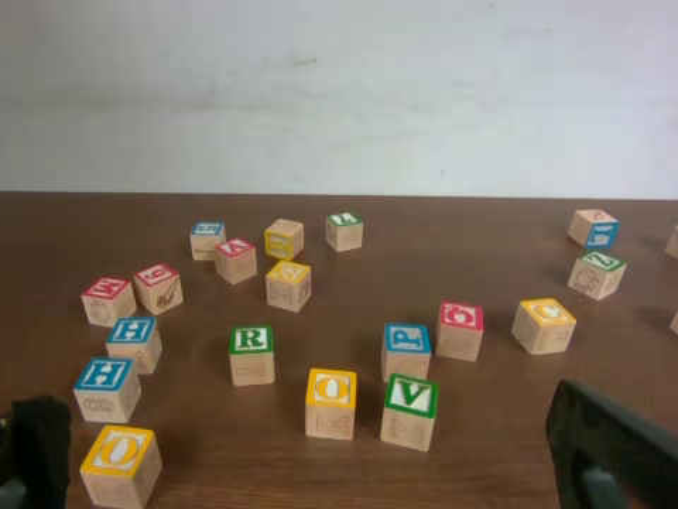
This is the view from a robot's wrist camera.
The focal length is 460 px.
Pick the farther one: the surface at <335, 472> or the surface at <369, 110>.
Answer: the surface at <369, 110>
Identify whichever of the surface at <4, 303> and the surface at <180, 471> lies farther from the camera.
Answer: the surface at <4, 303>
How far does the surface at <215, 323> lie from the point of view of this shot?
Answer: 38.3 cm
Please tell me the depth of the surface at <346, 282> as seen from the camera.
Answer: 44.5 cm
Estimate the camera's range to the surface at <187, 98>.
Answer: 56.0 cm
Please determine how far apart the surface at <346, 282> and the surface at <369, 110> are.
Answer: 24.1 cm
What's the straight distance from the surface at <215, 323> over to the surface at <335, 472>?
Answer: 16.8 cm
